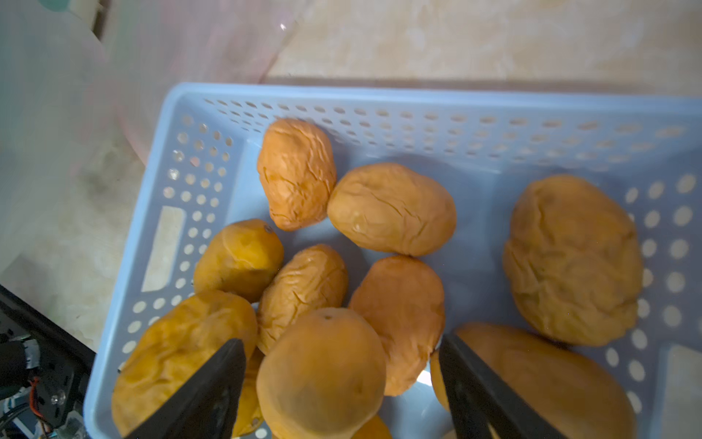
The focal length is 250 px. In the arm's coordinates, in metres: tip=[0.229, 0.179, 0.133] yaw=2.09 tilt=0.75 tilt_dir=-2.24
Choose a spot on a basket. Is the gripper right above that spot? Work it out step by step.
Basket: at (486, 142)
Going straight down, the gripper lands at: (360, 336)
Gap right in the image ~ 0.073 m
Gap up in the image ~ 0.103 m
Image right, in the arm's axes = (cos(yaw), sin(yaw)) = (cos(2.09), sin(2.09)) = (-0.496, 0.868)
Image up, in the arm's axes = (-sin(yaw), cos(yaw)) = (-0.868, -0.496)
Move = gap right * image right + gap up * image up = 0.073 * (-0.496, 0.868) + 0.103 * (-0.868, -0.496) = (-0.126, 0.012) m
Target = tip + move = (0.229, 0.179) + (-0.126, 0.012) = (0.103, 0.191) m
Distance to move = sqrt((-0.126)**2 + 0.012**2) = 0.127 m
Lined up (within 0.02 m)? 0.127 >= 0.02, so no
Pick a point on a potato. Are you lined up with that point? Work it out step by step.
Potato: at (391, 209)
Going straight down, the gripper lands at: (360, 336)
Gap right in the image ~ 0.012 m
Gap up in the image ~ 0.065 m
Image right, in the arm's axes = (cos(yaw), sin(yaw)) = (cos(2.09), sin(2.09)) = (-0.496, 0.868)
Image up, in the arm's axes = (-sin(yaw), cos(yaw)) = (-0.868, -0.496)
Move = gap right * image right + gap up * image up = 0.012 * (-0.496, 0.868) + 0.065 * (-0.868, -0.496) = (-0.062, -0.022) m
Target = tip + move = (0.229, 0.179) + (-0.062, -0.022) = (0.167, 0.157) m
Distance to move = sqrt((-0.062)**2 + (-0.022)**2) = 0.066 m
Lined up (within 0.02 m)? 0.066 >= 0.02, so no
